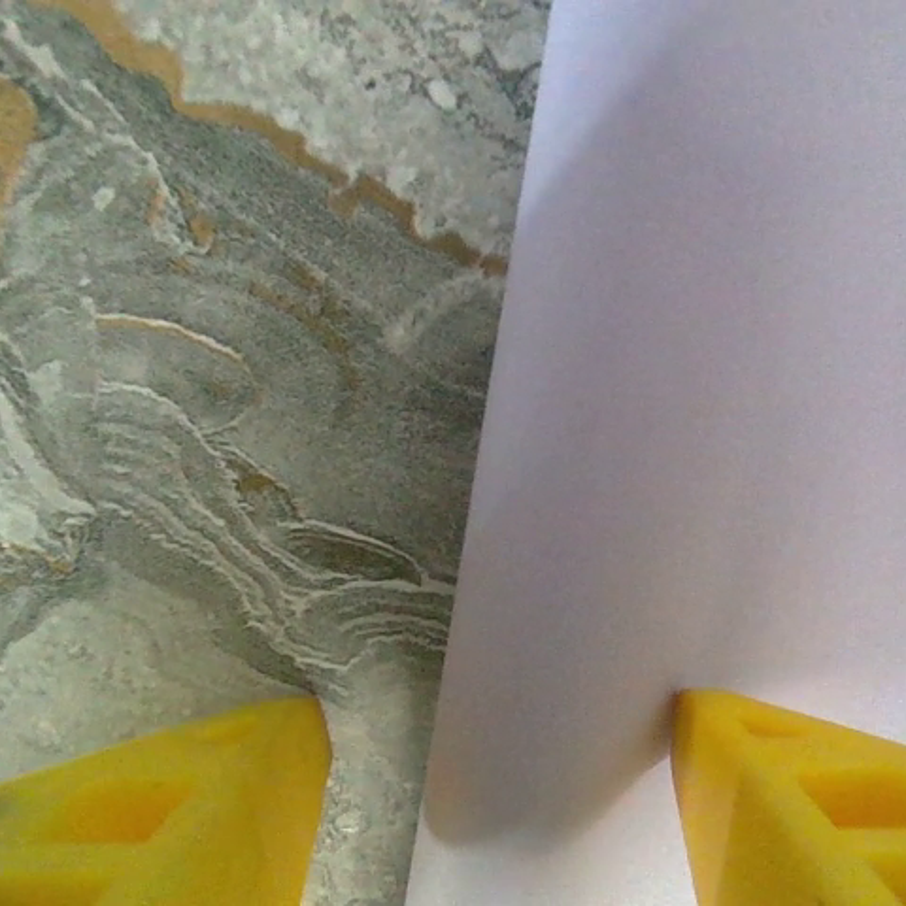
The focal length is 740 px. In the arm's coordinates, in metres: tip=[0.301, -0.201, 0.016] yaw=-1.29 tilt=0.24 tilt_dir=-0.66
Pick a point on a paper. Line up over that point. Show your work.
Paper: pixel (776, 376)
Spot straight below the gripper: (491, 732)
Gap right in the image ≈ 0.033 m
Gap up in the image ≈ 0.045 m
Image right, in the arm's axes = (cos(yaw), sin(yaw)) = (cos(-1.29), sin(-1.29)) = (0.277, -0.961)
Image up, in the arm's axes = (-sin(yaw), cos(yaw)) = (0.961, 0.277)
Move = gap right · image right + gap up · image up = 0.033 · (0.277, -0.961) + 0.045 · (0.961, 0.277) = (0.052, -0.019) m
Target = tip + move = (0.301, -0.201) + (0.052, -0.019) = (0.353, -0.220) m
Length of the move = √(0.052² + (-0.019)²) = 0.055 m
Lined up before moving (within 0.02 m)? 0.055 ≥ 0.02, so no
